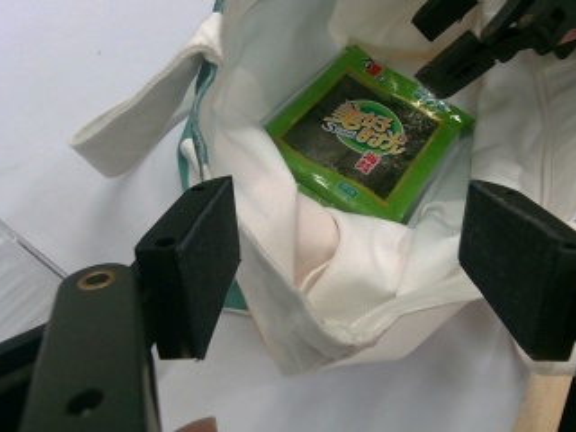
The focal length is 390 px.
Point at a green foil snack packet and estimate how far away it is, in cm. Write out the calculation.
Location: (364, 132)
Opposite edges: (298, 95), (428, 182)
Size in pixels = sqrt((428 - 298)**2 + (182 - 95)**2) = 156 px
Physical size ~ 10.9 cm
Depth = focal length * physical size / size in pixels = 390 * 10.9 / 156 = 27.2 cm
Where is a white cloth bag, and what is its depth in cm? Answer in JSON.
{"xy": [353, 283], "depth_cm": 19.0}
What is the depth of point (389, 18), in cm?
31.6
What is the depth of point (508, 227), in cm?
9.1
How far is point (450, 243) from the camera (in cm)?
19.8
